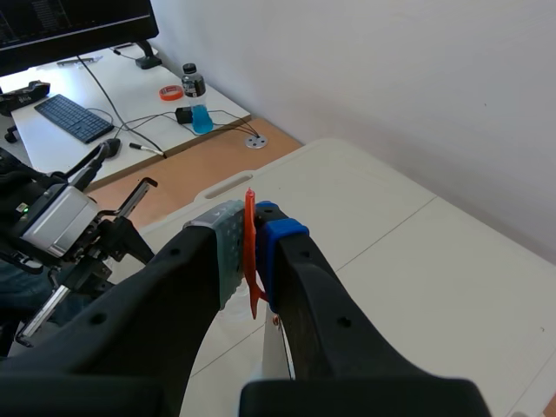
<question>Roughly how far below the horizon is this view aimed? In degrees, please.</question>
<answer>~46 degrees</answer>
